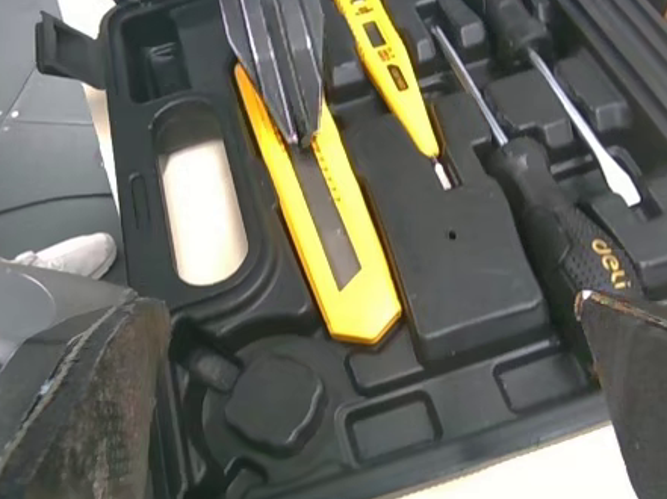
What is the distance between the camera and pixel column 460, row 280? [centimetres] Approximately 18.7 centimetres.
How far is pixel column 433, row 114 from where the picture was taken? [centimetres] The depth is 22.3 centimetres.
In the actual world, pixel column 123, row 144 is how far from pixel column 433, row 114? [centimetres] It comes to 11.6 centimetres.
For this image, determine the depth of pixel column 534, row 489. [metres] 0.169 metres, roughly.
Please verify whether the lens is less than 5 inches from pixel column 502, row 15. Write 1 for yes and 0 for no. 0
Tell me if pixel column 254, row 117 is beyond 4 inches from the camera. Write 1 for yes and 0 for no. 1
